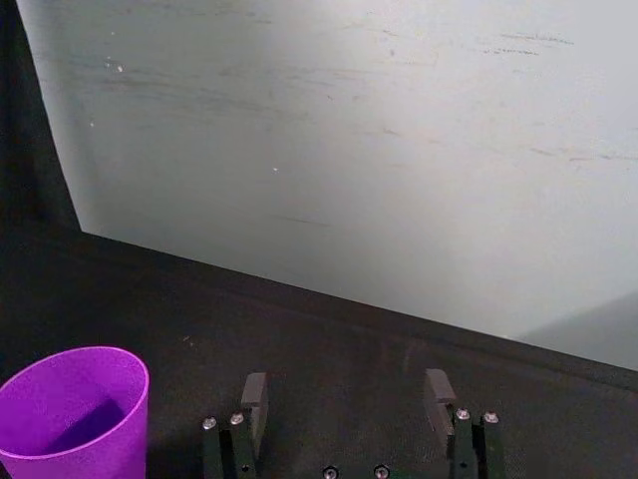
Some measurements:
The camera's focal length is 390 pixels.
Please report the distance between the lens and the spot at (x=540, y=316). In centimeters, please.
Estimated at 68 centimeters.
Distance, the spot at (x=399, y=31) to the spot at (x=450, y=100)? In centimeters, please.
About 13 centimeters apart.
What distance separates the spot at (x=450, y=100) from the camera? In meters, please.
Maybe 0.59 meters.
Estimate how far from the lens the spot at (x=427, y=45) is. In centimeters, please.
Close to 57 centimeters.
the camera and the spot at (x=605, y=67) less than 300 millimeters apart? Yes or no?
no
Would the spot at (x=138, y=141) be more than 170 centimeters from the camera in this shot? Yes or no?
no
